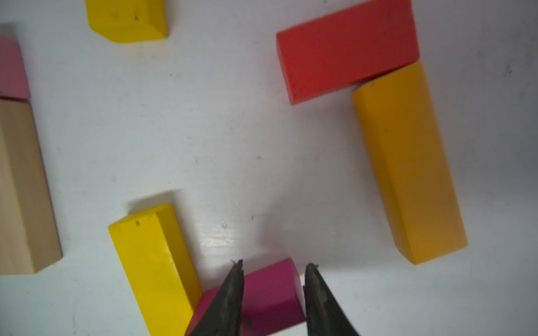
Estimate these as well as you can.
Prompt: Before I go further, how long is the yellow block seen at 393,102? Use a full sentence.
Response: From one end to the other, the yellow block seen at 393,102 is roughly 0.090m.

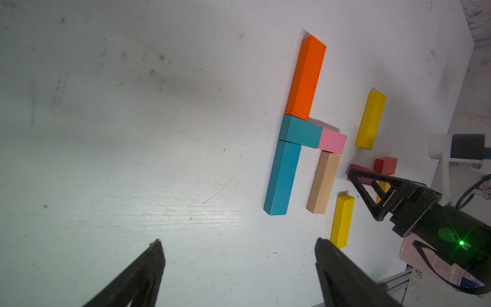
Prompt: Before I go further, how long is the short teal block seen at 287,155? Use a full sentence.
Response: From one end to the other, the short teal block seen at 287,155 is roughly 0.089m.

